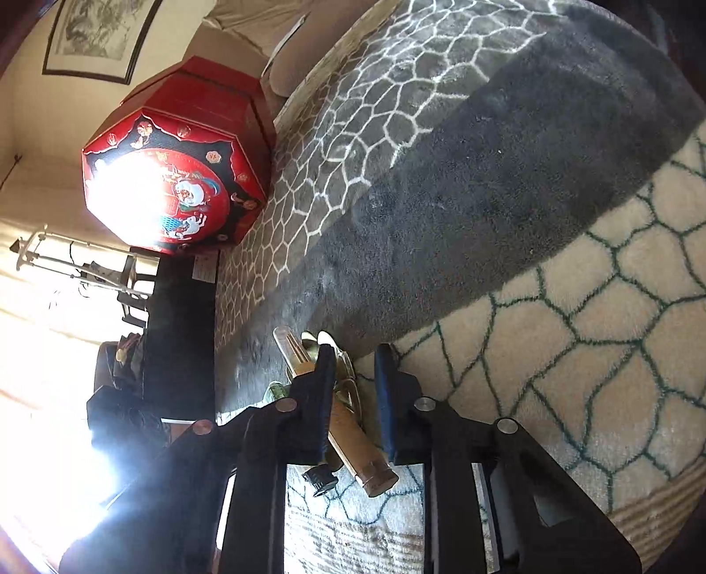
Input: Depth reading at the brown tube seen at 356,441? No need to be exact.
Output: 104 mm
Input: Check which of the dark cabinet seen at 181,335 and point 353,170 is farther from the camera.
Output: the dark cabinet seen at 181,335
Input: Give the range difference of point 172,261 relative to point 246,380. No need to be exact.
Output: 150 mm
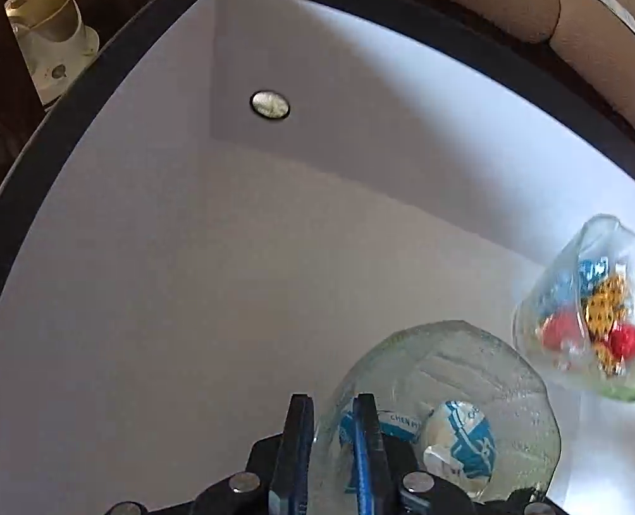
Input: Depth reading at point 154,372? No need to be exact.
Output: 156 mm
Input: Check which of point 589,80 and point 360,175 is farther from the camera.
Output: point 589,80
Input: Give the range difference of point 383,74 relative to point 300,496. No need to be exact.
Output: 71 mm
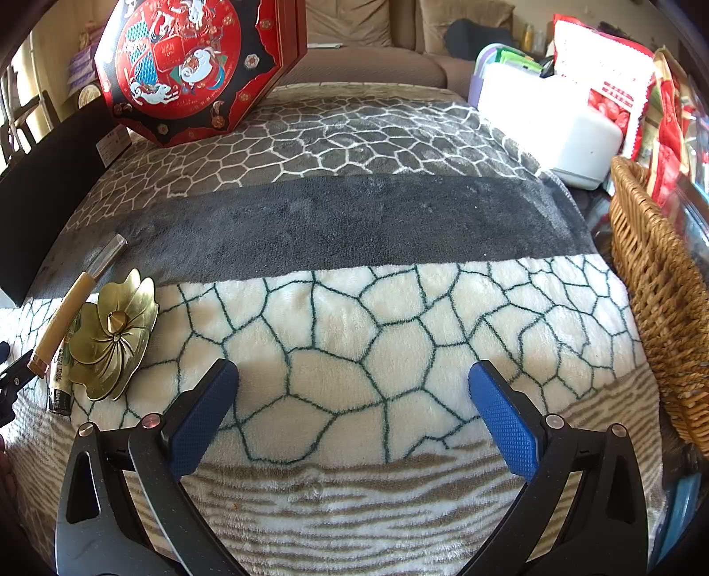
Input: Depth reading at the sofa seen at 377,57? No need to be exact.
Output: 714 mm
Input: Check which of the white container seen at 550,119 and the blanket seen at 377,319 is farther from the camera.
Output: the white container
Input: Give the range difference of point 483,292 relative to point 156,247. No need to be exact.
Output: -21 mm
